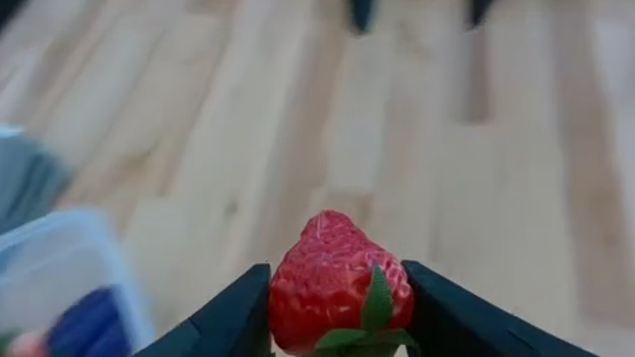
Depth order question: does the red strawberry at column 337, row 284 come after the spot at column 434, row 7 going away from the camera?
no
Give the depth of the spot at column 253, row 204 relative to the camera.
Estimated at 32.7 cm.
What is the direct line distance between the red strawberry at column 337, row 284 and the spot at column 470, row 325?
Somewhere around 2.6 cm.
Can you estimate how far the spot at column 514, row 266 is from the spot at column 334, row 197?
It's about 13.1 cm.
Report the depth value at the spot at column 514, row 266.
Approximately 29.6 cm.
Which is the closer of the two, the spot at column 334, row 197 or the spot at column 470, row 325?
The spot at column 470, row 325 is closer to the camera.
